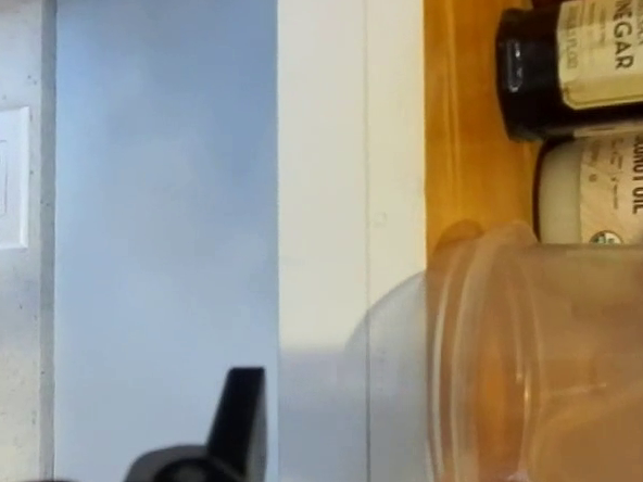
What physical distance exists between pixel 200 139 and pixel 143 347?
0.577 feet

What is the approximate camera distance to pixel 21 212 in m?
0.706

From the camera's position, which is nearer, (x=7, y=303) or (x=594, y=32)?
(x=594, y=32)

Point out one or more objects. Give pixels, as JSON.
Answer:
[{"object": "clear bowl", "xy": [477, 396]}]

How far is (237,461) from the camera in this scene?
0.124 meters

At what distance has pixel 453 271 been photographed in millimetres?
226

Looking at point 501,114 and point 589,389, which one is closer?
point 589,389

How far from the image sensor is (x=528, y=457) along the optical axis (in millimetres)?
206

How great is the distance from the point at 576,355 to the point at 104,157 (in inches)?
21.64

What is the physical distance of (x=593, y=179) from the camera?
349 mm

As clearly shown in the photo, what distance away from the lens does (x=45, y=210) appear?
0.701m

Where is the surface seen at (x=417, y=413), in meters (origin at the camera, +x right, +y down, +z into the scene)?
(0.028, 0.050, 0.228)

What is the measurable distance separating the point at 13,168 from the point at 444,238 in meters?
0.566

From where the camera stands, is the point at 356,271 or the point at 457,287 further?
the point at 356,271

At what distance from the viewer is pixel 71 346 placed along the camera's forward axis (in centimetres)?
68.1

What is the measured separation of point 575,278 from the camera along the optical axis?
0.214m

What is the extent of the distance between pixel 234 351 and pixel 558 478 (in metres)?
0.433

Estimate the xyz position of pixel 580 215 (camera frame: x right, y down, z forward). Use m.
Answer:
(0.113, -0.011, 0.350)
